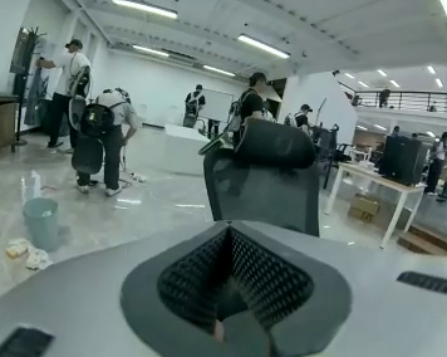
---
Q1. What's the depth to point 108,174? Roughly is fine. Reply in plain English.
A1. Relative to the camera, point 108,174 sits at a depth of 176 cm.

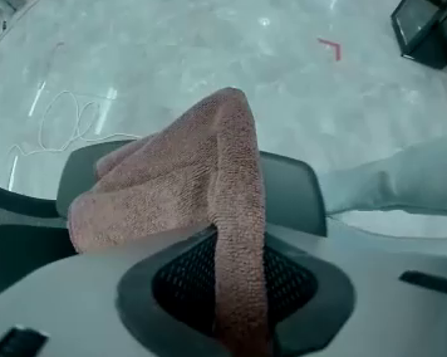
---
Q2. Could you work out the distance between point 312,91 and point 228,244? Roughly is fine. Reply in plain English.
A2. From point 312,91 to point 228,244 it is 98 cm.

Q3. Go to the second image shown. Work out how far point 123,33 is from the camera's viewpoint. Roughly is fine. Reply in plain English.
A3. Point 123,33 is at a depth of 97 cm.

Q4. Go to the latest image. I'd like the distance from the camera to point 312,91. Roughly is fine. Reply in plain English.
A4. Point 312,91 lies at roughly 83 cm from the camera.

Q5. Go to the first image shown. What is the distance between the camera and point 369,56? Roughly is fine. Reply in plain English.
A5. The distance from the camera to point 369,56 is 261 cm.

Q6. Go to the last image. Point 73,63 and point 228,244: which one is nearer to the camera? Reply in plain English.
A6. The nearer to the camera, of point 73,63 and point 228,244, is point 228,244.

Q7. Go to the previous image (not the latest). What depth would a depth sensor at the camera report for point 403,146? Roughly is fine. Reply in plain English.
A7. The picture puts point 403,146 at a depth of 161 cm.

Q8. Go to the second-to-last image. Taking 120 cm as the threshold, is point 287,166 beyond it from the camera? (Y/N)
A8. N

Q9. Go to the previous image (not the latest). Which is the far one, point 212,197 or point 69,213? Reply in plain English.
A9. In terms of distance to the camera, between point 212,197 and point 69,213 the larger belongs to point 69,213.

